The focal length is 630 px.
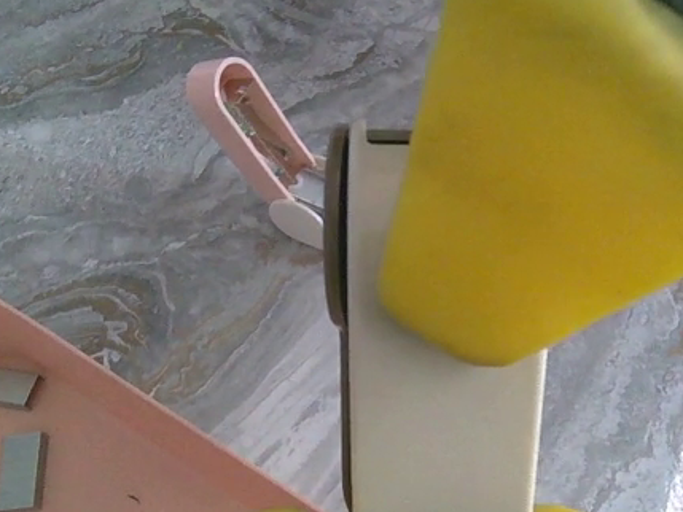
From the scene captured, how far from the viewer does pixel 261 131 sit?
0.786 ft

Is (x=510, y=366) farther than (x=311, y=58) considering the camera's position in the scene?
No

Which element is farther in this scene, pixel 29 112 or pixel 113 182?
pixel 29 112

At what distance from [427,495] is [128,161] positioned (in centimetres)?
25.4

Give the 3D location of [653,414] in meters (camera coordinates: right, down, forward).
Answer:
(0.121, 0.061, 0.227)

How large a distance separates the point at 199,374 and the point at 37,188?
4.49 inches

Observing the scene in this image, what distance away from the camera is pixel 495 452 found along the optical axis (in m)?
0.067

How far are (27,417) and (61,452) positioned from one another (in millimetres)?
19

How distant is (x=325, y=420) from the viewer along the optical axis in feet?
0.750

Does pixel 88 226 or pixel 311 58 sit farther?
pixel 311 58

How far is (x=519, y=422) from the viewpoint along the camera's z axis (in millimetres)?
66

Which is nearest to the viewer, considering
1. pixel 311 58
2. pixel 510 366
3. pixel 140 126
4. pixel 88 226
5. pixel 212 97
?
pixel 510 366

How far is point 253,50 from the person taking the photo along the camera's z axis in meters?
0.326

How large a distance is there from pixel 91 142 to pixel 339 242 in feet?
0.841

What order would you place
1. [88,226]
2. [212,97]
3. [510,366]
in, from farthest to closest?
[88,226] > [212,97] > [510,366]

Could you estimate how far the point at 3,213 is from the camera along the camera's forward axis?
276mm

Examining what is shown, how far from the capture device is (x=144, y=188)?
0.283m

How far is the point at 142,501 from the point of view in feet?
0.698

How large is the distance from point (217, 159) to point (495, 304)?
0.815 feet

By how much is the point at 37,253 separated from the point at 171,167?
0.065m

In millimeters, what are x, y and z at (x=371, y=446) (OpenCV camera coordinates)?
(3, 21, 68)

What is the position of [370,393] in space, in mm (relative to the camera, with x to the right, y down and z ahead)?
(3, 15, 67)

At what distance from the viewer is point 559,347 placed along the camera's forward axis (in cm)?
24.2
